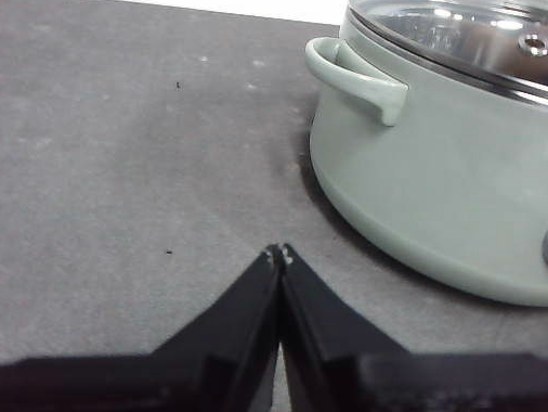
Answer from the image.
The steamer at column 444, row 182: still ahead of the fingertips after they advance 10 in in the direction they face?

No.

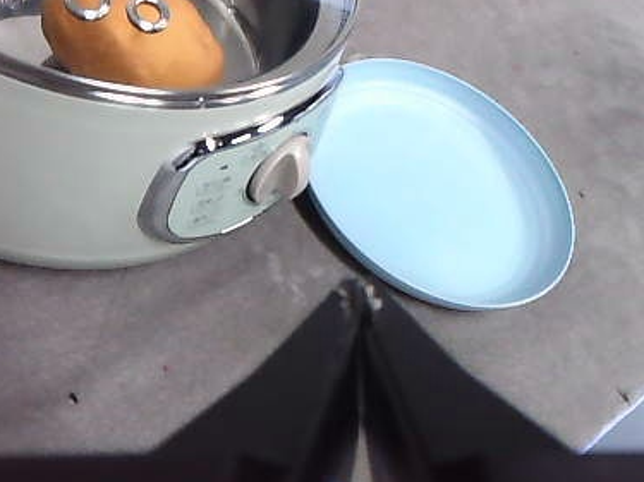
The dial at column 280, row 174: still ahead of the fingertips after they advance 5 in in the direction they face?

Yes.

